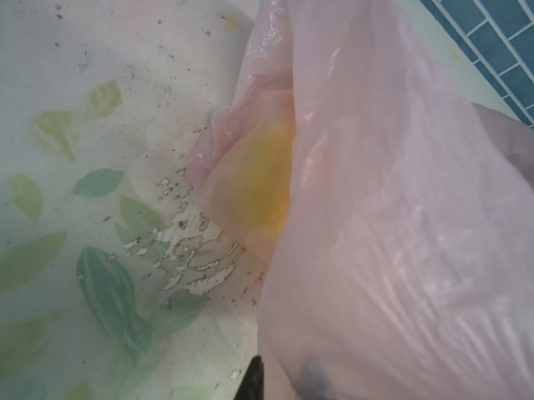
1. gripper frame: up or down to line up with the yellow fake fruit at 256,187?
up
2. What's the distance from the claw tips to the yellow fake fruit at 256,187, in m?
0.089
